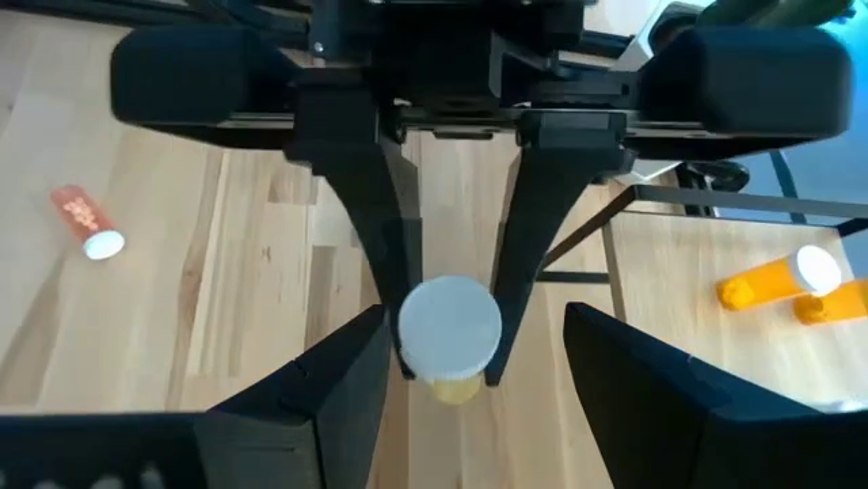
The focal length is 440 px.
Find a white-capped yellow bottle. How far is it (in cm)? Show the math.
Location: (450, 325)
Edge pixels: (426, 381), (469, 279)
Apparent size = sqrt((469 - 426)^2 + (381 - 279)^2) = 111 px
Physical size ≈ 2.8 cm
Depth = focal length * physical size / apparent size = 440 * 2.8 / 111 = 11.1 cm
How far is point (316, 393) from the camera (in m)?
0.063
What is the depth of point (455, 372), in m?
0.105
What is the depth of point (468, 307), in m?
0.111
